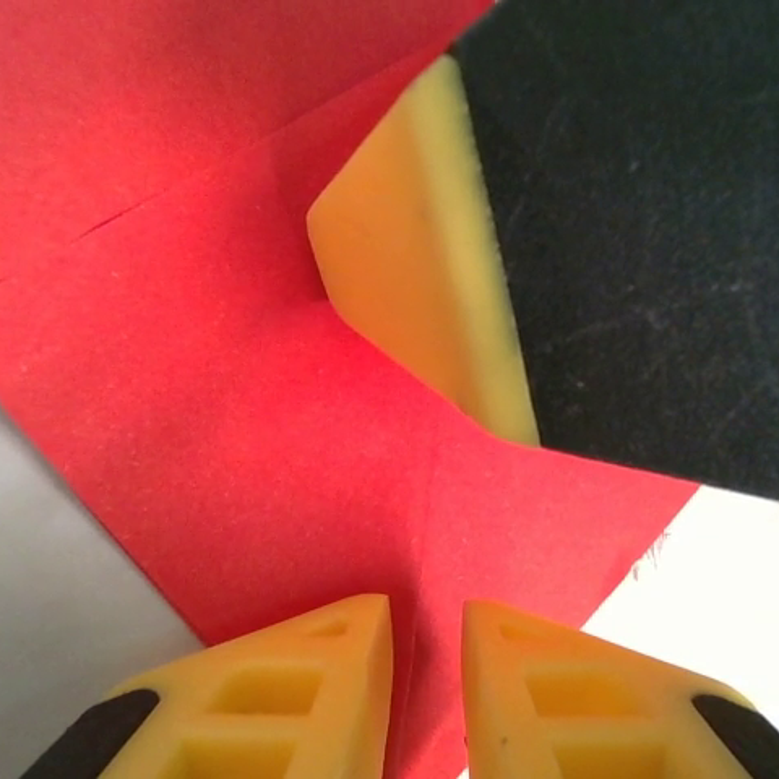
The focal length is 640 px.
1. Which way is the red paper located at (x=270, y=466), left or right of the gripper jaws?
left
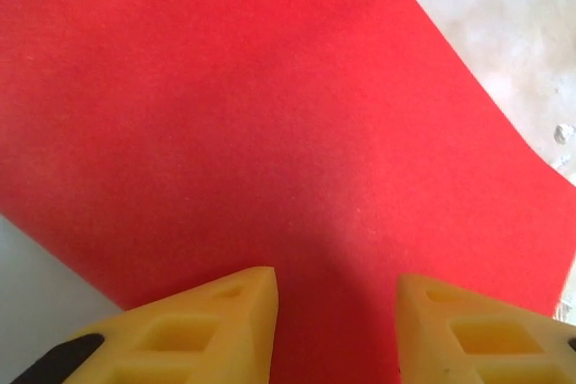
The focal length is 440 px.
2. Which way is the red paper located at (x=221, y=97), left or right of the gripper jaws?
left
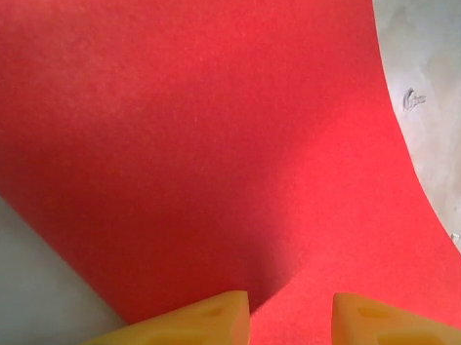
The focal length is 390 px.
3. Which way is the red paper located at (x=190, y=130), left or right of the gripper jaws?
left
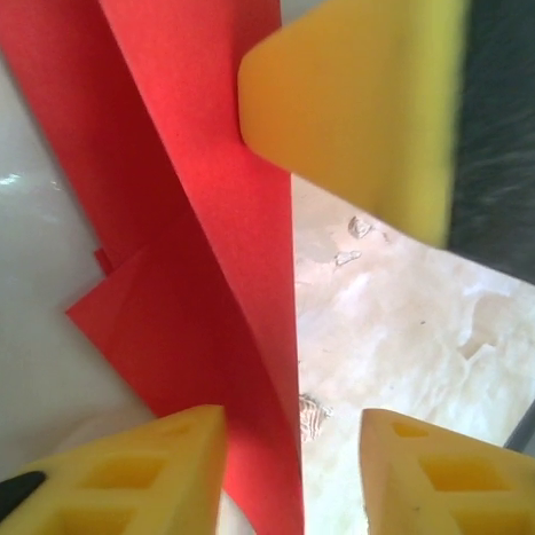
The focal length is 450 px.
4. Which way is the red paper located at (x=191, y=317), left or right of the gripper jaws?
left
